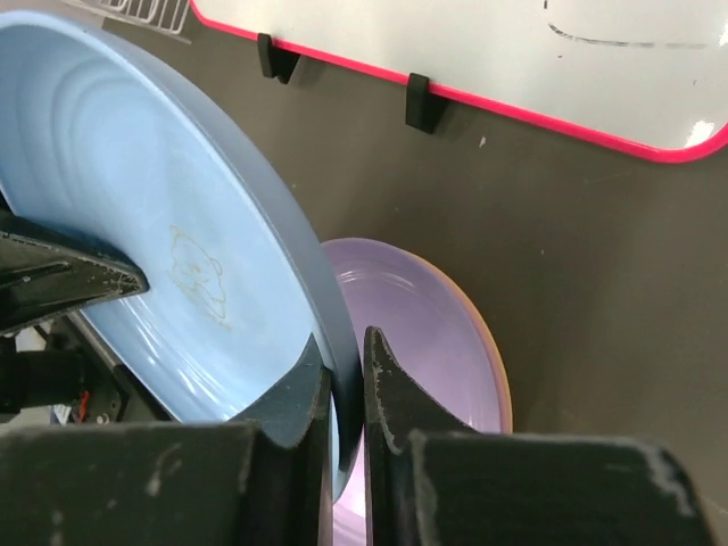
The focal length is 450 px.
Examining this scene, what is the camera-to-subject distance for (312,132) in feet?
1.152

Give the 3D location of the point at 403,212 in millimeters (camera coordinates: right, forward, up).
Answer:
(26, 299, 43)

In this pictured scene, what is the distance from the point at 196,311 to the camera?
20.9cm

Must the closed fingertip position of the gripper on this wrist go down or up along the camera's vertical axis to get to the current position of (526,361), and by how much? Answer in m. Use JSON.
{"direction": "down", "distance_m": 0.027}

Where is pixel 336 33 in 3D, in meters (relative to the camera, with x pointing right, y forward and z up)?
(-0.018, 0.290, 0.160)

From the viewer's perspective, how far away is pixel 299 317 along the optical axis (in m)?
0.146

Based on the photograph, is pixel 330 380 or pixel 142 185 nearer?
pixel 330 380

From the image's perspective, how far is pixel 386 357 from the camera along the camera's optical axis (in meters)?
0.114

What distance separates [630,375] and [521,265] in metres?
0.077

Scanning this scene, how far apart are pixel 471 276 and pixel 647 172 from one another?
0.343 ft

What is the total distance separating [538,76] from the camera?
8.47 inches

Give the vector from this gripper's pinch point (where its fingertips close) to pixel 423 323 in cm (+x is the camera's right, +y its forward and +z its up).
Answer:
(3.7, 10.2, -0.6)

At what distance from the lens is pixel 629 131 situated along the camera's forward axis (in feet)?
0.654

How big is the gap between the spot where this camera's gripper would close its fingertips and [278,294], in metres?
0.029

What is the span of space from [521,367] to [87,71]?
0.236 meters

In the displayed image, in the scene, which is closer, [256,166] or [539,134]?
[256,166]

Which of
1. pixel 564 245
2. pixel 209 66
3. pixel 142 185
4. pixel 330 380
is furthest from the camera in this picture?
pixel 209 66

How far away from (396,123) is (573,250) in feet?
0.480

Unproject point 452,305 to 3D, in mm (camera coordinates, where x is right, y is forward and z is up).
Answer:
(45, 226, -14)

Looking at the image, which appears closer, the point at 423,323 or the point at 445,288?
the point at 445,288

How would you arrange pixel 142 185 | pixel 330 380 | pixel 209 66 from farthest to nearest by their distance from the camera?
pixel 209 66 > pixel 142 185 > pixel 330 380

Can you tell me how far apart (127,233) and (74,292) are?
44 millimetres

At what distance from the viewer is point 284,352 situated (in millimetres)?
168

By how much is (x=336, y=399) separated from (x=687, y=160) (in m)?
0.192

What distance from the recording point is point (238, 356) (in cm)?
20.0

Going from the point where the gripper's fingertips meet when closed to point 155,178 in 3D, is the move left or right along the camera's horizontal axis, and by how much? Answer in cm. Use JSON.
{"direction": "left", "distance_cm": 7.3}

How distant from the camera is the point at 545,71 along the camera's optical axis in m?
0.212
